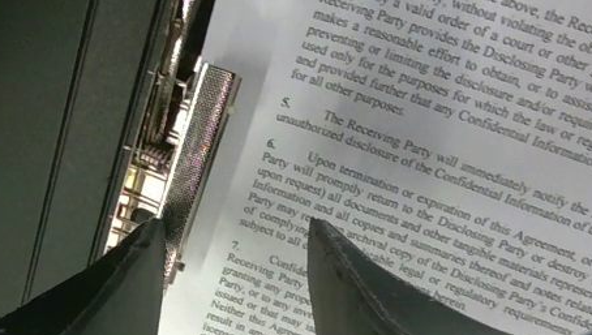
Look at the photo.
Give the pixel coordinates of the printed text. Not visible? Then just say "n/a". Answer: (498,114)
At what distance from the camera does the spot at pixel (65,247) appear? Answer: Approx. 0.186 m.
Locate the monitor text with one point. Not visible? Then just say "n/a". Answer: n/a
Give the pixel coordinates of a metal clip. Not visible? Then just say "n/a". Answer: (180,114)
